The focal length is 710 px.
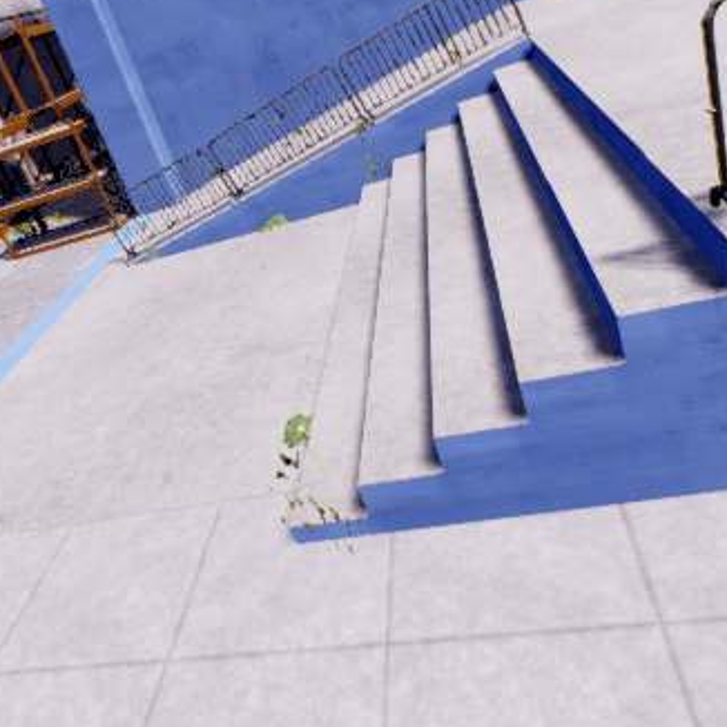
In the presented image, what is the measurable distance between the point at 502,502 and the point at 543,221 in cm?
220

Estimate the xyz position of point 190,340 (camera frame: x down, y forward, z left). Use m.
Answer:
(-0.29, 7.78, 1.96)

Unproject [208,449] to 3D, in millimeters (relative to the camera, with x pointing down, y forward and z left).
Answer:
(677, 5859, 1306)

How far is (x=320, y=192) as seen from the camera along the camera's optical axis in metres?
10.0

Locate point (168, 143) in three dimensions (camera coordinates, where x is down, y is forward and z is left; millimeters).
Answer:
(-4345, 13224, 3855)

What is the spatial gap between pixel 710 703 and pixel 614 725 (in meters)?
0.38

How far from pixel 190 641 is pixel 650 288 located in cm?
308

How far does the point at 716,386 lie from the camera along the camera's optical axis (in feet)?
12.2

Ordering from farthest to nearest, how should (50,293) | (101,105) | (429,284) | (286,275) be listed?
(101,105)
(50,293)
(286,275)
(429,284)

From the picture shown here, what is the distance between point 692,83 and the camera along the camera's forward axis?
5.32 meters

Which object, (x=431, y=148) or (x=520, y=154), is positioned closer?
(x=520, y=154)

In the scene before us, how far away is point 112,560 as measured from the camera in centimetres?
485

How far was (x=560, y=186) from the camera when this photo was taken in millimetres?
5109

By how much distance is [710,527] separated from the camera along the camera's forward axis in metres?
3.89

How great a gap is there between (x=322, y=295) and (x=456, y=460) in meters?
4.03

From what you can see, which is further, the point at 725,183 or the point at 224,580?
the point at 224,580

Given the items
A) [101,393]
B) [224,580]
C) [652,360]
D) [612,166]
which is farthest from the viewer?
[101,393]

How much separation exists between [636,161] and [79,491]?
16.0ft

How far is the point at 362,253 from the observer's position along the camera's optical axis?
783cm

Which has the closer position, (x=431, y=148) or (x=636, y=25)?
(x=636, y=25)

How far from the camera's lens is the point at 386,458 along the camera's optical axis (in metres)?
4.37

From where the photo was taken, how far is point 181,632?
4.17 metres

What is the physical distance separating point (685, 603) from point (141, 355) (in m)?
5.90
